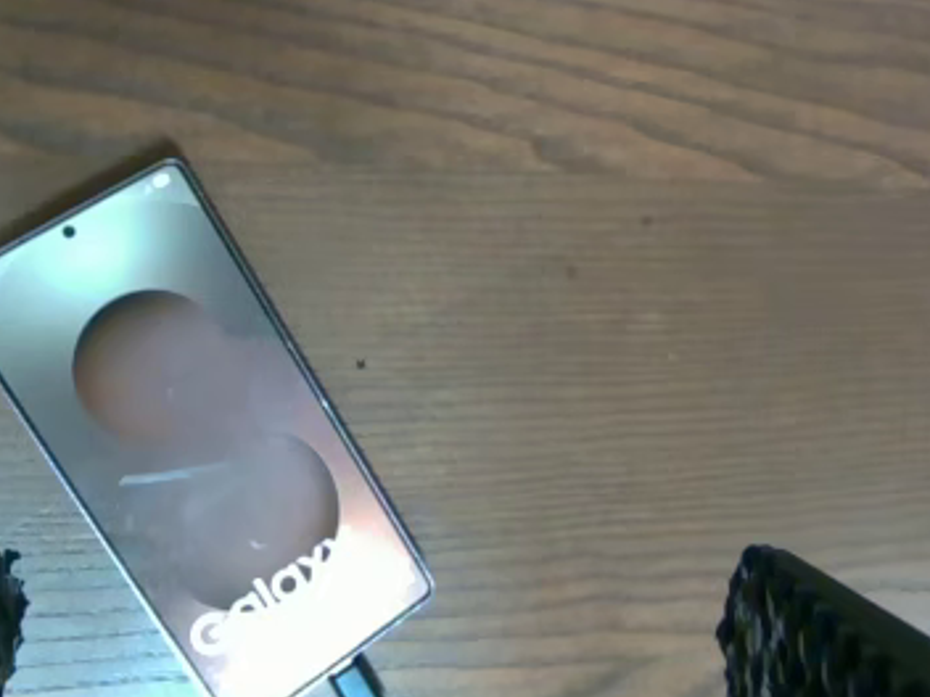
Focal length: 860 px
### Figure out the distance from the fingertips to the phone at <117, 315>. I need it in cm. Just the number.
18

